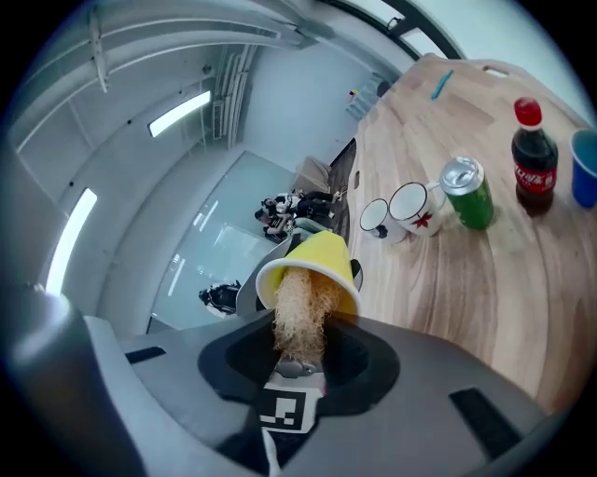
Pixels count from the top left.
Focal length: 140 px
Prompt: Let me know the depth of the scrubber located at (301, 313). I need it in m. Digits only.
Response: 0.07

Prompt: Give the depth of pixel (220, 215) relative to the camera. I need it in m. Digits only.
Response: 2.66

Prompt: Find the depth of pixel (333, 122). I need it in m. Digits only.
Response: 2.41

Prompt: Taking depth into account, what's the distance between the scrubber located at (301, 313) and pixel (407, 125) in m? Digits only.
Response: 0.67

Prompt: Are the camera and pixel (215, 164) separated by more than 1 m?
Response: Yes.

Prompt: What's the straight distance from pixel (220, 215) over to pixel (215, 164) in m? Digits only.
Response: 1.32

